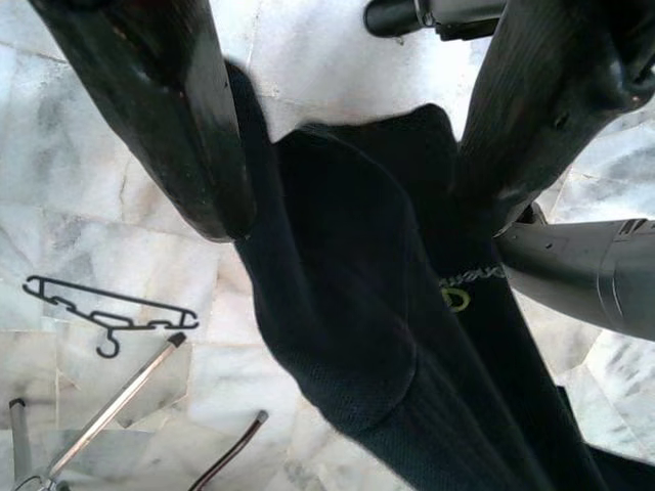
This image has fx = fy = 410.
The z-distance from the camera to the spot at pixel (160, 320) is 91.0 cm.
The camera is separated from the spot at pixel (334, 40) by 69.6 cm.
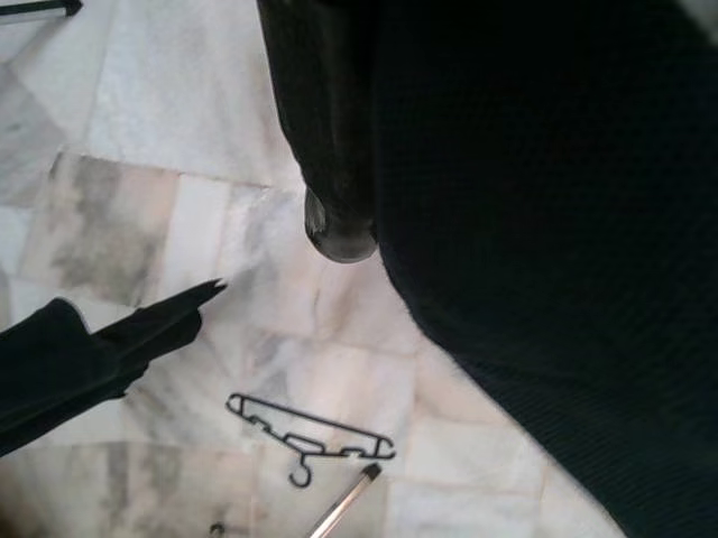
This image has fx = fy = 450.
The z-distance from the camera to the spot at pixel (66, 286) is 96.7 cm.
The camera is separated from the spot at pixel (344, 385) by 86.1 cm.
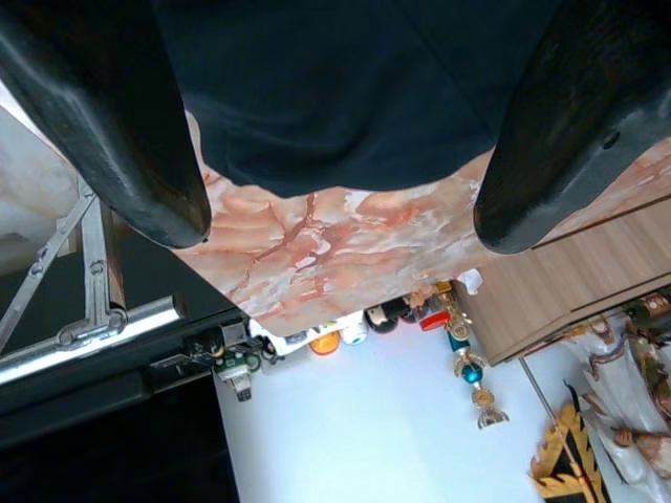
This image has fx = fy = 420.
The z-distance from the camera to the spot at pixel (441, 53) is 19.9 cm.
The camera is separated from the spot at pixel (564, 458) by 118.0 cm.
